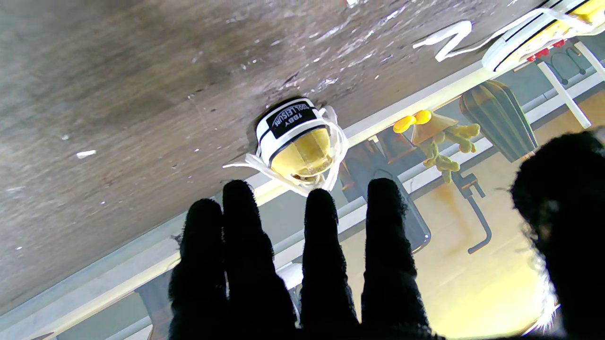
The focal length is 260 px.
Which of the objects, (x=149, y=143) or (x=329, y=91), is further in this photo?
(x=329, y=91)

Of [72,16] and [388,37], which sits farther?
[388,37]

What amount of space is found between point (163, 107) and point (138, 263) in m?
0.466

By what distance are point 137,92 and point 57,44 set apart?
40 mm

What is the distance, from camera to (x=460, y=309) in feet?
1.716

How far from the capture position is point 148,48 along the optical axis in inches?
3.83

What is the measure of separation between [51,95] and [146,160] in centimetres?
10.4

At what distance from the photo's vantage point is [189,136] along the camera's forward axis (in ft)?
0.635

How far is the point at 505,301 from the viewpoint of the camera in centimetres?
52.3

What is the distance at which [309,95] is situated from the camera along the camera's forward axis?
24.1cm

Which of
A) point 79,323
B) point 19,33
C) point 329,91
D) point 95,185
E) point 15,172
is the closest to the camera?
point 19,33

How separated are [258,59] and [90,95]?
80mm

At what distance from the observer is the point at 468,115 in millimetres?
572

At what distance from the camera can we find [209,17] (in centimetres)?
9.9

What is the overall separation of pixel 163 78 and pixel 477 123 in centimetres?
64.5

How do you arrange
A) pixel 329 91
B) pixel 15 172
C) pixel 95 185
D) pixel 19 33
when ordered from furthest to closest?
pixel 329 91 → pixel 95 185 → pixel 15 172 → pixel 19 33

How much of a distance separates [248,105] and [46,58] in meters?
0.124

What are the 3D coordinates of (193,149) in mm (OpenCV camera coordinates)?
(-92, -21, 223)

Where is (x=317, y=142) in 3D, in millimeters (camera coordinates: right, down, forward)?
(16, -28, 234)

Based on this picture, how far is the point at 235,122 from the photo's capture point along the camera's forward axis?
0.214 meters

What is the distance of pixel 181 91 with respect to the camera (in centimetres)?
13.5

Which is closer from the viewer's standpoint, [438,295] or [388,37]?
[388,37]

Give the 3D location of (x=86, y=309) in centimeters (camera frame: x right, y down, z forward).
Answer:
(-40.6, 25.7, 48.3)
